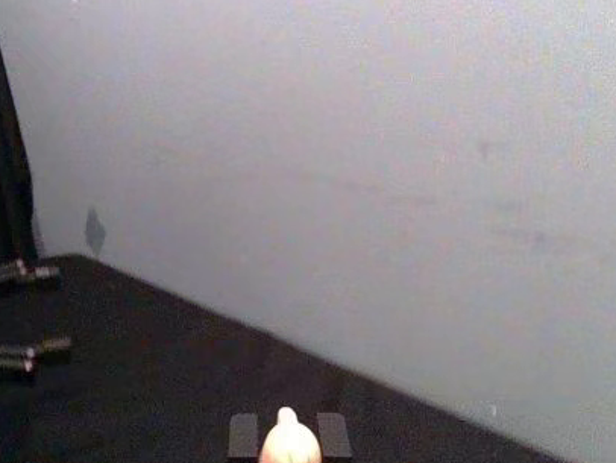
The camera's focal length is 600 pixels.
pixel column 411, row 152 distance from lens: 46.5 cm
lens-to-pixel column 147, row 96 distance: 68.6 cm
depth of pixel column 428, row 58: 43.4 cm
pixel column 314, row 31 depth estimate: 49.7 cm
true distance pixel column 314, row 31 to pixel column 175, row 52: 19.9 cm
